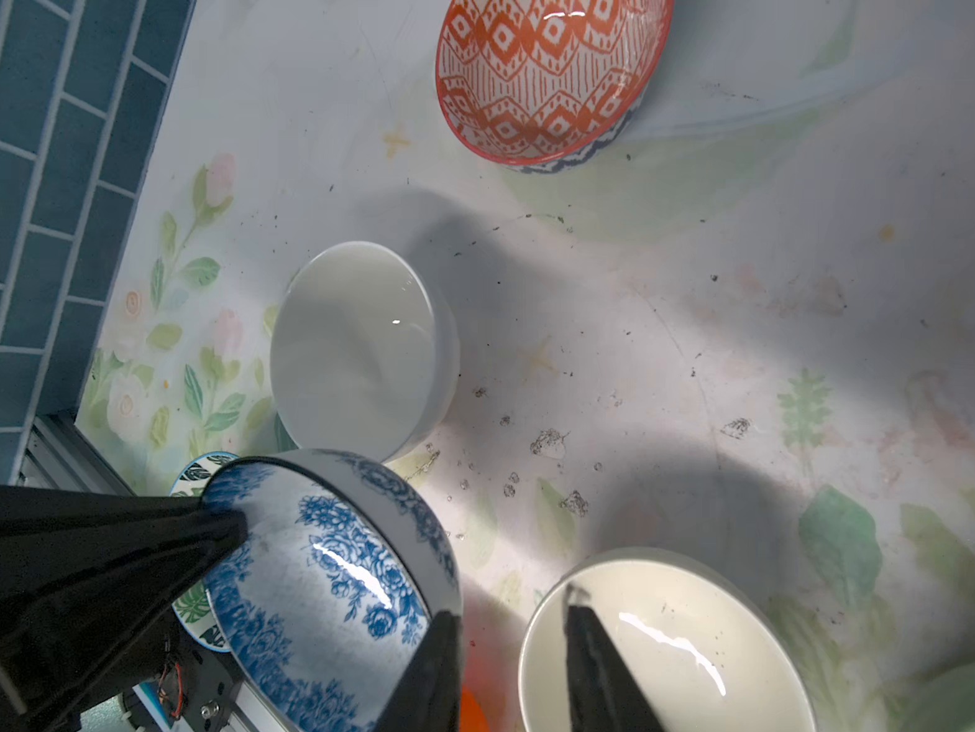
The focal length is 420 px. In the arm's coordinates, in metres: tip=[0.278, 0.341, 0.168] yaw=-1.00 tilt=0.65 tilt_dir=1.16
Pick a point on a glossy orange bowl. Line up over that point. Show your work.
Glossy orange bowl: pixel (544, 68)
Spot straight below the gripper: (609, 500)
Gap right in the picture ≈ -0.033 m
Gap up in the picture ≈ 0.237 m
Picture right, in the arm's axes = (cos(yaw), sin(yaw)) = (cos(-1.00), sin(-1.00)) = (0.540, -0.841)
Picture up, in the arm's axes = (-sin(yaw), cos(yaw)) = (0.841, 0.540)
Move = gap right × picture right + gap up × picture up = -0.033 × (0.540, -0.841) + 0.237 × (0.841, 0.540) = (0.181, 0.156) m
Goal = tip + move = (0.278, 0.341) + (0.181, 0.156) = (0.459, 0.497) m
Distance to move = √(0.181² + 0.156²) = 0.239 m
Lined up already (within 0.02 m)? 0.239 ≥ 0.02, so no
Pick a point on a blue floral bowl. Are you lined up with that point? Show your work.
Blue floral bowl: pixel (337, 581)
Spot straight below the gripper: (609, 500)
Gap right in the picture ≈ -0.105 m
Gap up in the picture ≈ -0.026 m
Picture right, in the arm's axes = (cos(yaw), sin(yaw)) = (cos(-1.00), sin(-1.00)) = (0.540, -0.841)
Picture up, in the arm's axes = (-sin(yaw), cos(yaw)) = (0.841, 0.540)
Move = gap right × picture right + gap up × picture up = -0.105 × (0.540, -0.841) + (-0.026) × (0.841, 0.540) = (-0.079, 0.074) m
Goal = tip + move = (0.278, 0.341) + (-0.079, 0.074) = (0.199, 0.415) m
Distance to move = √((-0.079)² + 0.074²) = 0.108 m
Lined up (within 0.02 m)? 0.108 ≥ 0.02, so no
